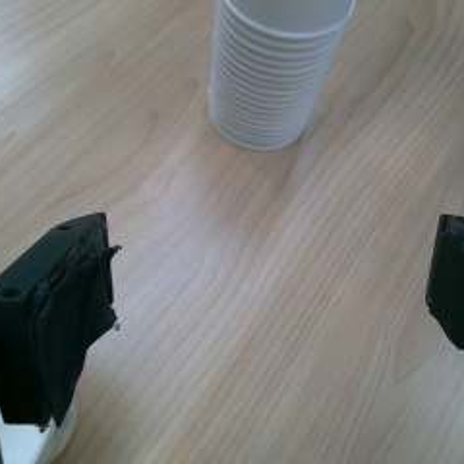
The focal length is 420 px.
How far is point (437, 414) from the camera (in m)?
0.224
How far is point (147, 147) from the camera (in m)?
0.281
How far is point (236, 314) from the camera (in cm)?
23.7
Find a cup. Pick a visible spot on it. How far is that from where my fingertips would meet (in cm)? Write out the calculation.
Where the fingertips would meet: pixel (265, 256), depth ≈ 11.2 cm
Cup: pixel (277, 35), depth ≈ 20.6 cm
Forward = object depth − fingertip depth = 20.6 − 11.2 = 9.4 cm
Right of the fingertips ≈ 1.5 cm
Down from the fingertips ≈ -10.3 cm
Total distance = √(forward² + right² + down²) = √(9.4² + 1.5² + (-10.3)²) = 14.0 cm
